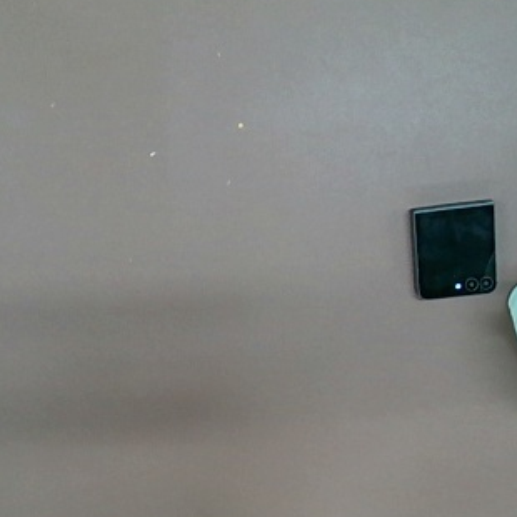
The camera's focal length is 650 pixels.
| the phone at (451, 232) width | 7.0 cm. |
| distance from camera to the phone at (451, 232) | 56.8 cm. |
